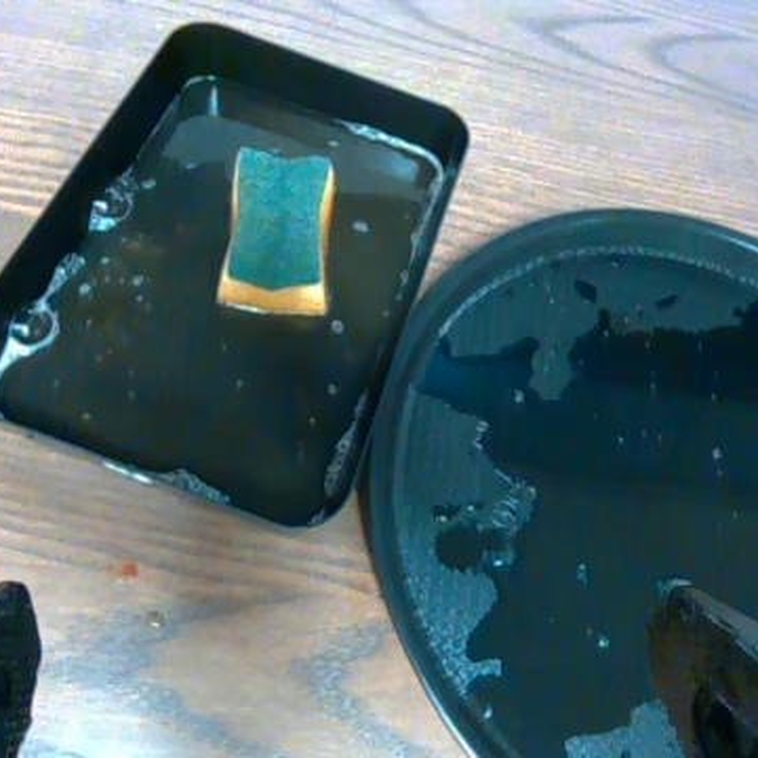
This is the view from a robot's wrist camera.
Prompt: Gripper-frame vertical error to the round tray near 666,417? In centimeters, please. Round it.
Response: 11 centimeters down.

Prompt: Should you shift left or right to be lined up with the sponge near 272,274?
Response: Left.

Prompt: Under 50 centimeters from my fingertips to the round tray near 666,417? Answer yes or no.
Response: Yes.

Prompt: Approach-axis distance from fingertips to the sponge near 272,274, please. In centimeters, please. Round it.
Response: 26 centimeters.

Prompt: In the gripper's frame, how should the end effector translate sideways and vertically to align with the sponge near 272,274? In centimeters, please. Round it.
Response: 4 centimeters left; 3 centimeters down.

